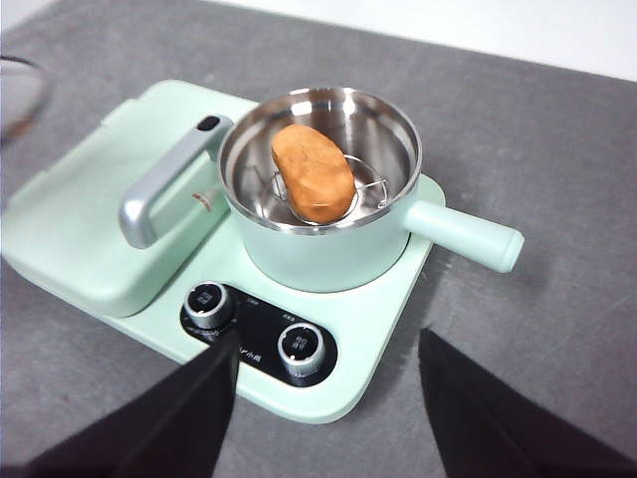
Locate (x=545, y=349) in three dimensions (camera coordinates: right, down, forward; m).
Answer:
(0.186, 0.094, 0.382)

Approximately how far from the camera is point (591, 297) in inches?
16.03

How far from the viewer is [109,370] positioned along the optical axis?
0.399 meters

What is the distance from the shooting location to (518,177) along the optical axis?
50.3 cm

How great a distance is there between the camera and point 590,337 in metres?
0.385

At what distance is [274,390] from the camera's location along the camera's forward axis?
320 mm

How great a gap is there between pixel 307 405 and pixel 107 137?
1.101 ft

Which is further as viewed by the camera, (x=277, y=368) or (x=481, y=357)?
(x=481, y=357)

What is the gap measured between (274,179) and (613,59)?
49.6cm

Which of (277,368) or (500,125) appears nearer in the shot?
(277,368)

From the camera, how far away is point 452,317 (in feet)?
1.333

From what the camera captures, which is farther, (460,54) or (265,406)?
(460,54)

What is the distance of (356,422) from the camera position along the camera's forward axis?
0.356 meters

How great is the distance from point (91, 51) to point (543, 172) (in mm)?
716

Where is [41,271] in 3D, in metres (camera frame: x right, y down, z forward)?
(-0.234, 0.028, 0.370)

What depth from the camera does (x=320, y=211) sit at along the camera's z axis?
34.4cm

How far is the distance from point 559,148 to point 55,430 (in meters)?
0.582
